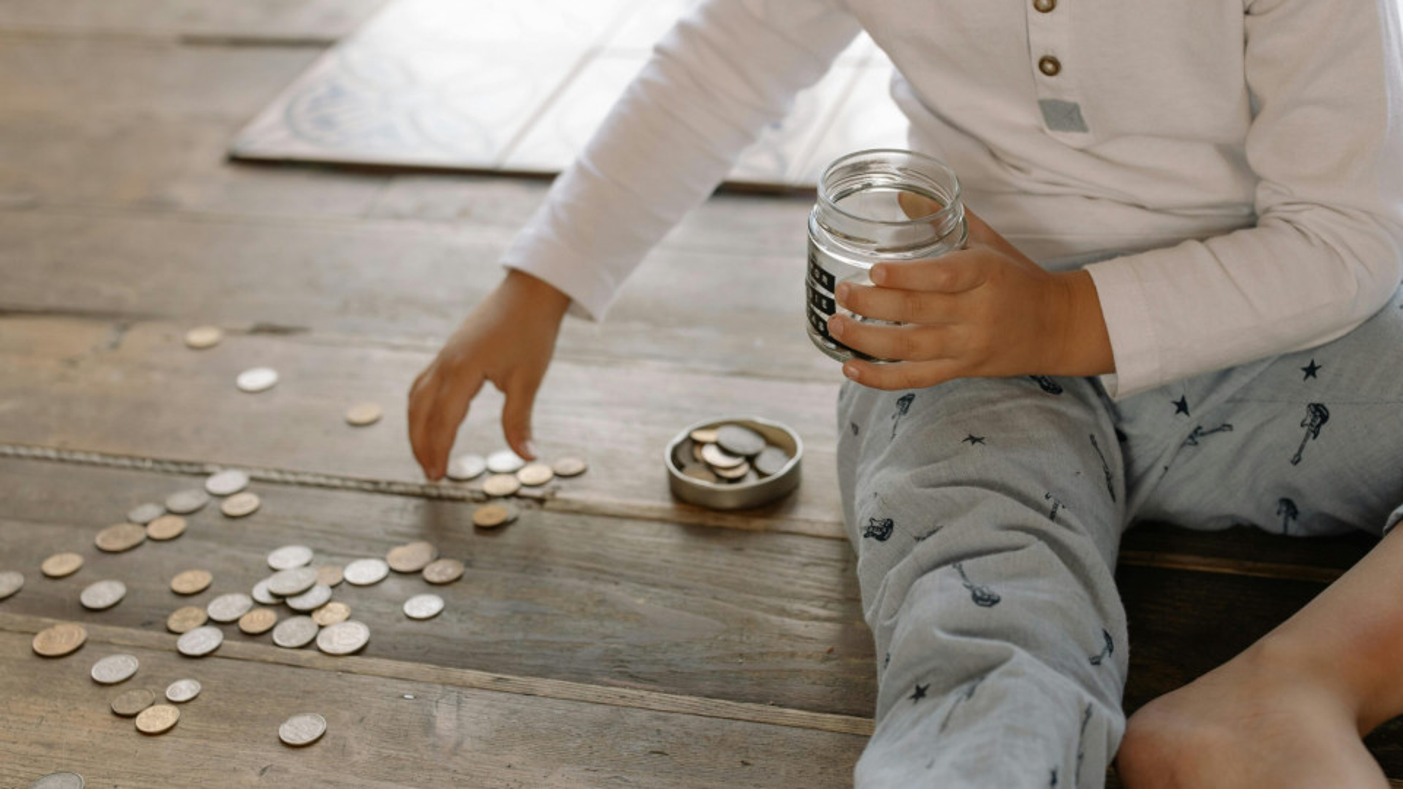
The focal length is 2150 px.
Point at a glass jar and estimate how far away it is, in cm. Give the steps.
Location: (876, 228)
Endpoints: (808, 338), (930, 157)
Apparent size = √((930 - 808)² + (338 - 157)²) = 218 px
Actual size ≈ 9.5 cm
Depth = focal length × actual size / apparent size = 2150 × 9.5 / 218 = 93.7 cm
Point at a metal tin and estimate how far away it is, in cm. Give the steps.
Location: (738, 490)
Endpoints: (668, 482), (803, 458)
Apparent size = √((803 - 668)² + (482 - 458)²) = 137 px
Actual size ≈ 6.9 cm
Depth = focal length × actual size / apparent size = 2150 × 6.9 / 137 = 108.3 cm
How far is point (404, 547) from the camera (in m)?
1.06
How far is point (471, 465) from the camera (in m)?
1.12
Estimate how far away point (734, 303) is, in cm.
127.3
